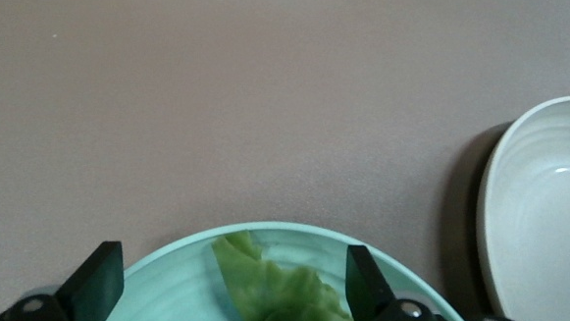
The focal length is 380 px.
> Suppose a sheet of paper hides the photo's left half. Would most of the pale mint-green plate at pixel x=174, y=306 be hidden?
Yes.
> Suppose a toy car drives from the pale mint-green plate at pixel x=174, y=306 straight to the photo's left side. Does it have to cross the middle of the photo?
No.
